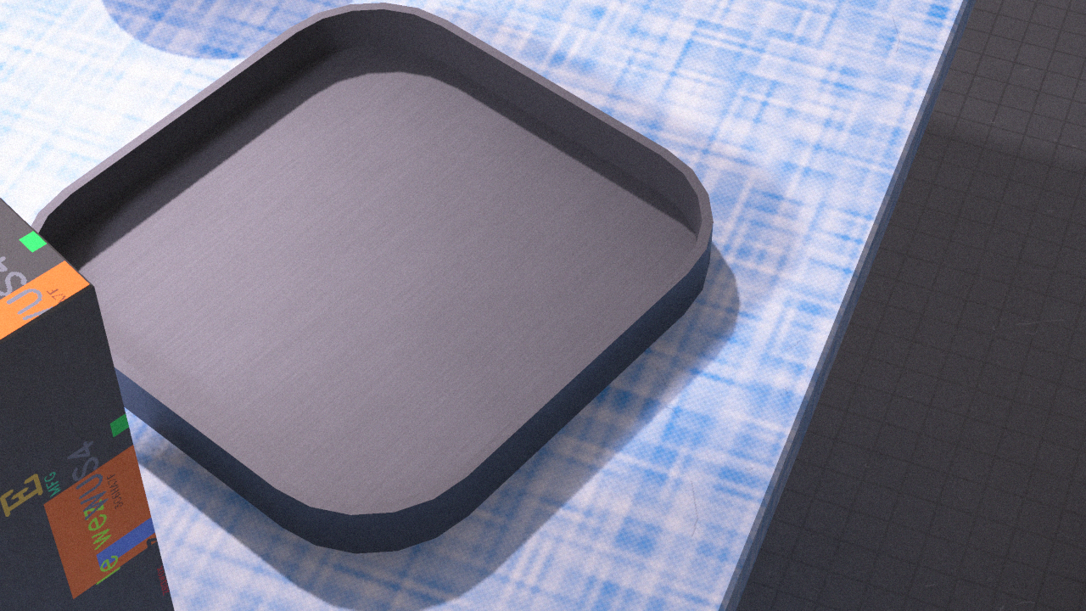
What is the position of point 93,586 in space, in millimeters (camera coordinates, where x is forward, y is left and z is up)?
(624, 136, -85)

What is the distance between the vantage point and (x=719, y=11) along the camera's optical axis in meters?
0.921

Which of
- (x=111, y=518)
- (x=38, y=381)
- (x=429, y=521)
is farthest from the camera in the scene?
(x=429, y=521)

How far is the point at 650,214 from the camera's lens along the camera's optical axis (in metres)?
0.836

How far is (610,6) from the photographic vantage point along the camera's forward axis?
36.36 inches

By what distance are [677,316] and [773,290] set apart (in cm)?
4.2

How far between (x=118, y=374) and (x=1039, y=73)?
1199 millimetres

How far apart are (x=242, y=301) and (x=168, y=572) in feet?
0.408

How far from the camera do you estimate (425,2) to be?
92.5 cm

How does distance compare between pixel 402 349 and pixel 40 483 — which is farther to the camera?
pixel 402 349

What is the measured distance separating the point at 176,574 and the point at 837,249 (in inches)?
11.50

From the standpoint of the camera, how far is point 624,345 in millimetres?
774

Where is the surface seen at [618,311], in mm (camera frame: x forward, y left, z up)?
(802, -29, -2)

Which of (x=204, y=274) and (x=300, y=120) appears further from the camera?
(x=300, y=120)

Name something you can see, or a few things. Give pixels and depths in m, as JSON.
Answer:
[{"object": "tray", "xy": [379, 270], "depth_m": 0.816}]

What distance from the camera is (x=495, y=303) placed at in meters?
0.805

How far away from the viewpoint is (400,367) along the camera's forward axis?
78.3 cm

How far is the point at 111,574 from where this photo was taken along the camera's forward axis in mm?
627
